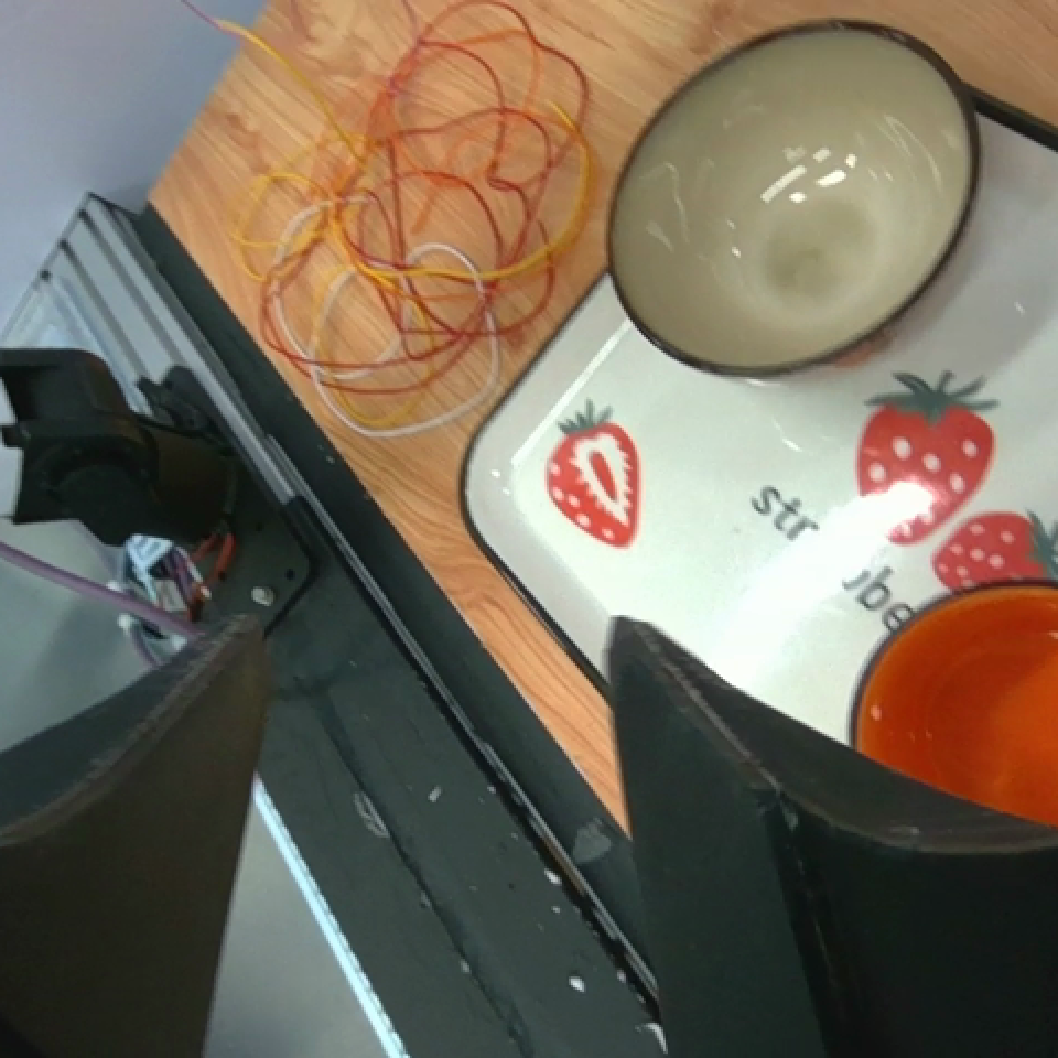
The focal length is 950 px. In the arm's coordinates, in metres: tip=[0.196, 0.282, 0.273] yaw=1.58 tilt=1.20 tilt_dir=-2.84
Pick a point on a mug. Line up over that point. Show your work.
Mug: at (1041, 706)
Spot straight below the gripper: (849, 693)
Offset right in the picture ≈ 0.063 m
Offset up in the picture ≈ -0.007 m
Picture right, in the arm's axes = (cos(yaw), sin(yaw)) = (cos(1.58), sin(1.58)) = (-0.009, 1.000)
Picture up, in the arm's axes = (-sin(yaw), cos(yaw)) = (-1.000, -0.009)
Move = offset right · picture right + offset up · picture up = 0.063 · (-0.009, 1.000) + (-0.007) · (-1.000, -0.009) = (0.006, 0.063) m
Target = tip + move = (0.196, 0.282) + (0.006, 0.063) = (0.202, 0.345) m
Length of the move = √(0.006² + 0.063²) = 0.063 m
Lined up before the move (within 0.02 m)? 0.063 ≥ 0.02, so no
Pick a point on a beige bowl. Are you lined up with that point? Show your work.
Beige bowl: at (787, 214)
Spot straight below the gripper: (849, 693)
Offset right in the picture ≈ 0.000 m
Offset up in the picture ≈ 0.189 m
Picture right, in the arm's axes = (cos(yaw), sin(yaw)) = (cos(1.58), sin(1.58)) = (-0.009, 1.000)
Picture up, in the arm's axes = (-sin(yaw), cos(yaw)) = (-1.000, -0.009)
Move = offset right · picture right + offset up · picture up = 0.000 · (-0.009, 1.000) + 0.189 · (-1.000, -0.009) = (-0.189, -0.002) m
Target = tip + move = (0.196, 0.282) + (-0.189, -0.002) = (0.007, 0.280) m
Length of the move = √((-0.189)² + (-0.002)²) = 0.189 m
Lined up (within 0.02 m)? 0.189 ≥ 0.02, so no
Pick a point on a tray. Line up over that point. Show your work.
Tray: at (715, 538)
Spot straight below the gripper: (849, 693)
Offset right in the picture ≈ -0.047 m
Offset up in the picture ≈ 0.065 m
Picture right, in the arm's axes = (cos(yaw), sin(yaw)) = (cos(1.58), sin(1.58)) = (-0.009, 1.000)
Picture up, in the arm's axes = (-sin(yaw), cos(yaw)) = (-1.000, -0.009)
Move = offset right · picture right + offset up · picture up = -0.047 · (-0.009, 1.000) + 0.065 · (-1.000, -0.009) = (-0.065, -0.048) m
Target = tip + move = (0.196, 0.282) + (-0.065, -0.048) = (0.131, 0.234) m
Length of the move = √((-0.065)² + (-0.048)²) = 0.081 m
Lined up before the move (within 0.02 m)? 0.081 ≥ 0.02, so no
